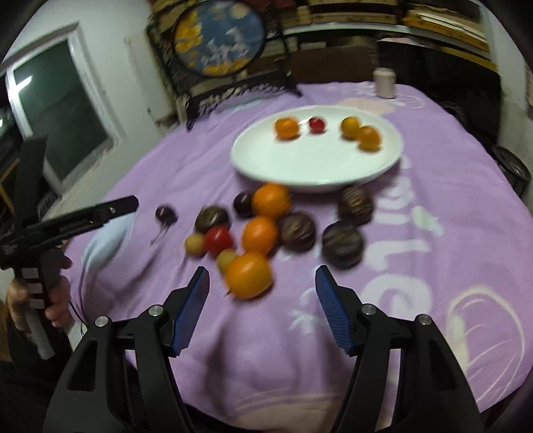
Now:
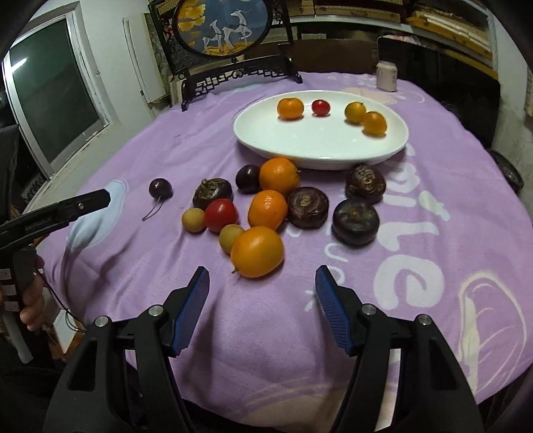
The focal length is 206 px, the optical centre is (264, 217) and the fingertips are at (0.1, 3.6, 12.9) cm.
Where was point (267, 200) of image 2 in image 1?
[258, 227]
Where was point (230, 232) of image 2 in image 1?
[226, 257]
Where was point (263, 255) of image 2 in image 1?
[254, 277]
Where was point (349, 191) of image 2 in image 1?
[340, 212]
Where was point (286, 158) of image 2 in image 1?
[279, 183]
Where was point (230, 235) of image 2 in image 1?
[226, 260]
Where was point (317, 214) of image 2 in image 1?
[305, 238]
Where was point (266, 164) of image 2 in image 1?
[258, 192]
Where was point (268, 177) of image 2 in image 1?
[260, 204]
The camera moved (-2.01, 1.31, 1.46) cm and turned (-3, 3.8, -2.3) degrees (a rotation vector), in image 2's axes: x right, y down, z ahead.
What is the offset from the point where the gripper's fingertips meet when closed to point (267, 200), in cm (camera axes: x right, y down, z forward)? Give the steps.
Match in image 1: (258, 227)
Lens distortion: small
With the camera's turn undone = (258, 227) rotated by (3, -3.8, 2.3) degrees = (244, 216)
Shift in x = 244 - 267 = -23 px
Pixels from centre = 244 - 264 = -20 px
Depth = (focal length * move right - pixels from centre * move ahead) / shift = (206 * (-2.01) - (-20) * 1.46) / (-23) = (-414.06 - (-29.2)) / (-23) = -384.86 / (-23) = 16.7 cm
Right of the camera = (x - centre x) * depth / focal length = (267 - 264) * 16.7 / 206 = 0.2 cm
Down from the camera = (y - centre y) * depth / focal length = (200 - 217) * 16.7 / 206 = -1.4 cm
From the fingertips = (right, down, depth) - fingertips = (0.2, -1.4, 16.7) - (0.1, 3.6, 12.9) = (0.1, -5.0, 3.8) cm
Would closing now pinch that exact spot? no
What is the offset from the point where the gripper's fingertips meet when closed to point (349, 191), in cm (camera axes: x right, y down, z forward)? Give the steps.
Match in image 1: (340, 212)
Lens distortion: too large to triangulate
Depth: about 18.5 cm
Right of the camera: about 8.3 cm
Down from the camera: about -2.5 cm
From the fingertips = (right, down, depth) - fingertips = (8.3, -2.5, 18.5) - (0.1, 3.6, 12.9) = (8.2, -6.1, 5.6) cm
Would closing now pinch that exact spot? no
